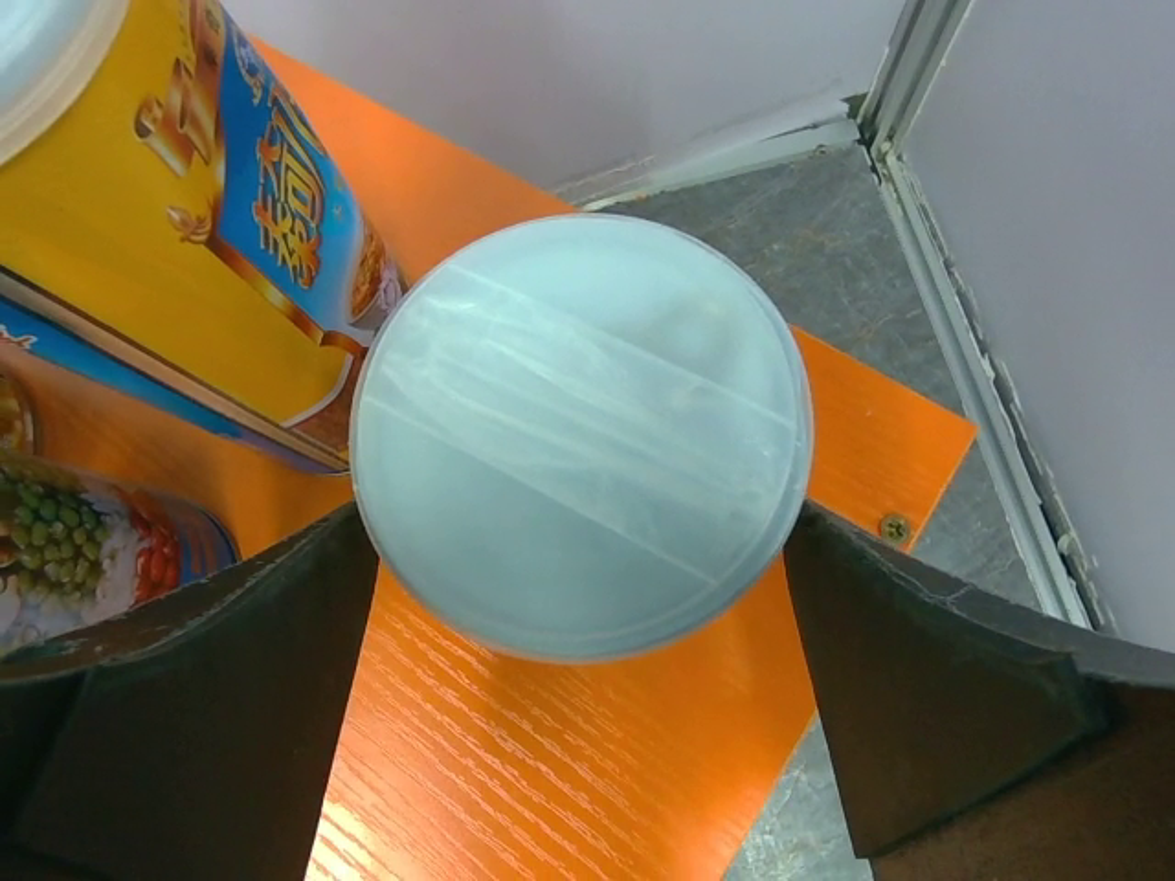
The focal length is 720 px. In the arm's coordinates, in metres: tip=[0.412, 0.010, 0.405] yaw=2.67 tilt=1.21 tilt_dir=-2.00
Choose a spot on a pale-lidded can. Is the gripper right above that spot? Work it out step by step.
Pale-lidded can: pixel (193, 261)
Going straight down, the gripper lands at: (578, 523)
Error right in the picture ≈ -0.052 m
Error up in the picture ≈ 0.029 m
Picture right, in the arm's axes = (cos(yaw), sin(yaw)) = (cos(2.67), sin(2.67)) = (-0.891, 0.454)
Picture up, in the arm's axes = (-sin(yaw), cos(yaw)) = (-0.454, -0.891)
Move = error right × picture right + error up × picture up = -0.052 × (-0.891, 0.454) + 0.029 × (-0.454, -0.891) = (0.033, -0.049) m
Goal = tip + move = (0.412, 0.010) + (0.033, -0.049) = (0.445, -0.039) m
Distance to move = √(0.033² + (-0.049)²) = 0.059 m
Lined up (within 0.02 m)? 0.059 ≥ 0.02, so no
